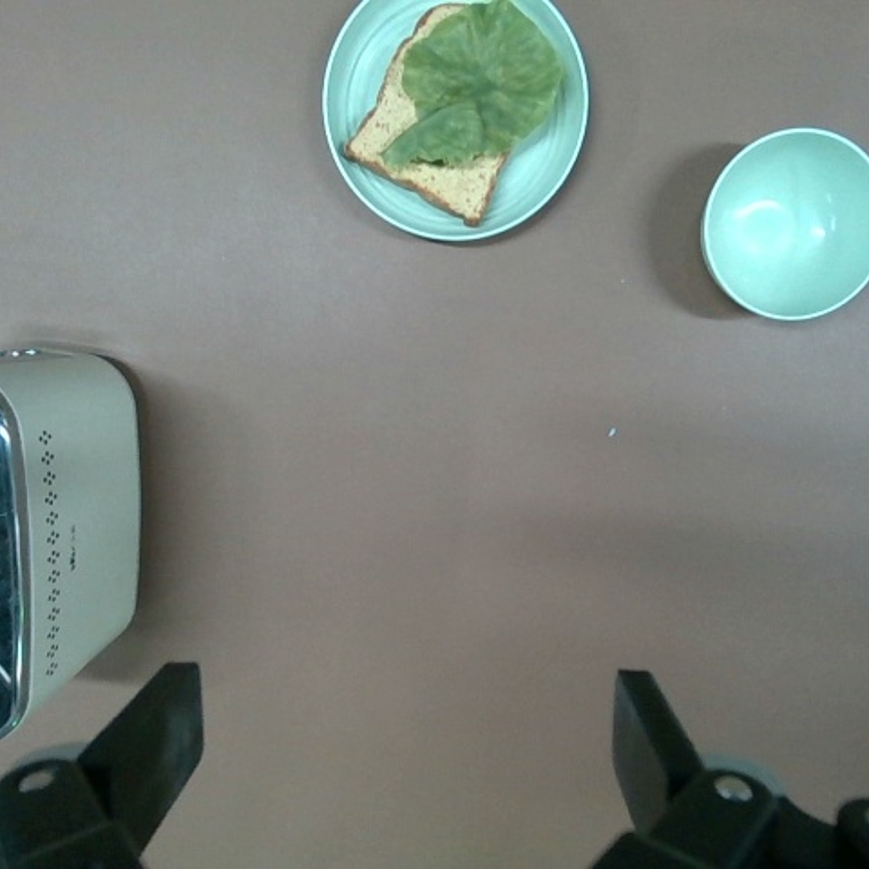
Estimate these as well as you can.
end effector approach distance the toaster = 25.4 cm
Image up/down needed from the gripper's centerline for the toaster = Up
left/right shift for the toaster = 25.8 cm to the left
